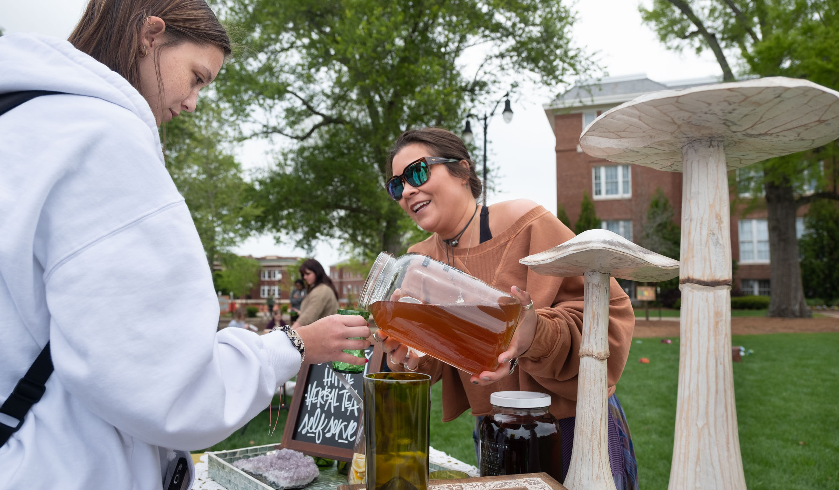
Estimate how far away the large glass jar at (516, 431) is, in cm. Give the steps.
Endpoints: (520, 390), (520, 473)
True size ≈ 21.1 cm
Size in pixels = 473 - 390 = 83 px
Focal length ≈ 550 px
Depth = focal length * true size / size in pixels = 550 * 21.1 / 83 = 139.8 cm
